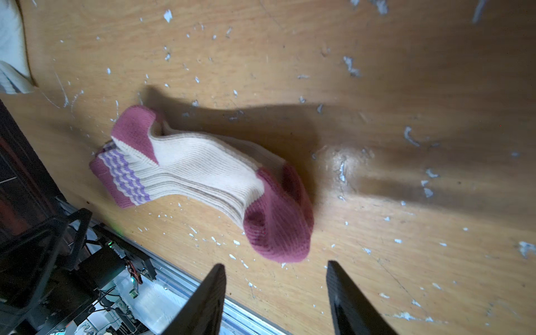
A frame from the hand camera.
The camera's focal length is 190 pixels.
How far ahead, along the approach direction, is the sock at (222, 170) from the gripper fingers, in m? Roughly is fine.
0.06 m
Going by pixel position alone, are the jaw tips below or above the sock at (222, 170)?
below
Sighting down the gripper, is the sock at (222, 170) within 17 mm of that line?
no
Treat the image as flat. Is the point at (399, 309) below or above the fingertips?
below
